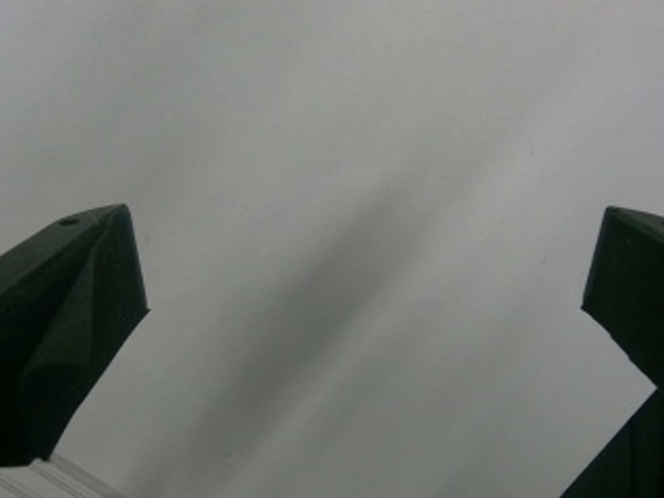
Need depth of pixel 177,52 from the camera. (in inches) around 5.7 inches
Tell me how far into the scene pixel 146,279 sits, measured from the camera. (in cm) around 15.3 centimeters
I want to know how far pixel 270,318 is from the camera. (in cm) around 15.8 centimeters
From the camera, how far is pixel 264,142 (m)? around 0.150 meters
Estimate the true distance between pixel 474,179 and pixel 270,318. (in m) around 0.086 meters
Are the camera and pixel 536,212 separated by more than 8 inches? no
